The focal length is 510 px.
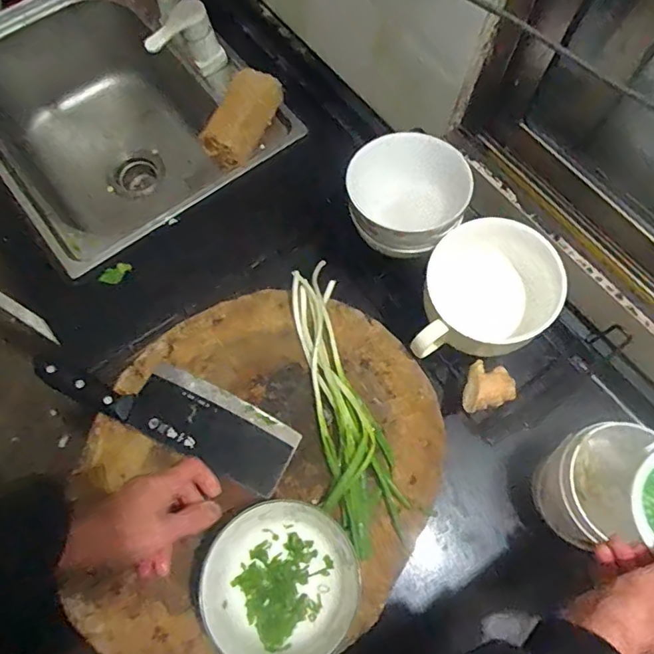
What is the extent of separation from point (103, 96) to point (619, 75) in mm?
936

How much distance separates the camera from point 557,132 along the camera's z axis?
590 mm

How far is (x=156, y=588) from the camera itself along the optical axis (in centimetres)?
50.9

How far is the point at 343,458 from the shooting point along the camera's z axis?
544mm

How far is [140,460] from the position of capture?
55.3 cm

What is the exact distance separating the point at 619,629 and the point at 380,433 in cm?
26.5

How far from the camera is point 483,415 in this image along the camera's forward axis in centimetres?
65.6

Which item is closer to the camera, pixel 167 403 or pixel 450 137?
pixel 167 403

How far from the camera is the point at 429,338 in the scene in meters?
0.559

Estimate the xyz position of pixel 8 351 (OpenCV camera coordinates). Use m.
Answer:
(-0.853, 0.067, 1.379)

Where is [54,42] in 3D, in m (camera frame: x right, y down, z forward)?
(-0.540, -0.563, 1.019)

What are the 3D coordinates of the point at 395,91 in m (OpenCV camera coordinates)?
(0.094, -0.325, 0.709)

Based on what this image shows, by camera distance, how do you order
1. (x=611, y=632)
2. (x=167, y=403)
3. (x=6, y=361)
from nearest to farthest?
1. (x=611, y=632)
2. (x=167, y=403)
3. (x=6, y=361)

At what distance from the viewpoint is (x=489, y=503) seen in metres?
0.617

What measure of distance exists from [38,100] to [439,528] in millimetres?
1207

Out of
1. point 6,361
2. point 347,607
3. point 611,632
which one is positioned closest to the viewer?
point 611,632

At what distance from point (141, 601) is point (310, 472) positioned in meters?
0.204

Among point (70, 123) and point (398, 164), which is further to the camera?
point (70, 123)

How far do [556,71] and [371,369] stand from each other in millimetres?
375

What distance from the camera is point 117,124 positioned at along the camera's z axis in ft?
3.446

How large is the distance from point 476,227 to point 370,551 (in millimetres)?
367

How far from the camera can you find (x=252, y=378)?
58.7 centimetres

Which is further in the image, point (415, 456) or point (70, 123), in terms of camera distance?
point (70, 123)
